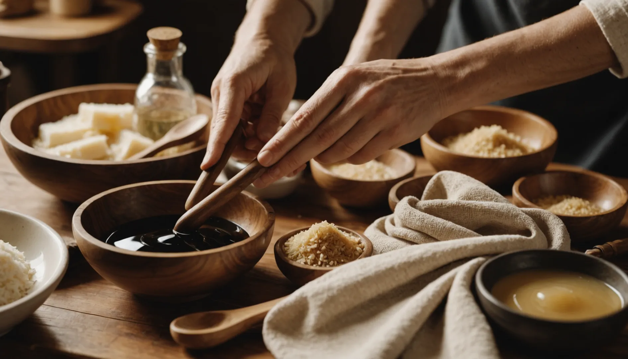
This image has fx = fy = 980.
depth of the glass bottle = 1.105 metres
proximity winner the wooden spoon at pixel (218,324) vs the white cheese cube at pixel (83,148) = The wooden spoon
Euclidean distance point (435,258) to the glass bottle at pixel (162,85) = 0.438 metres
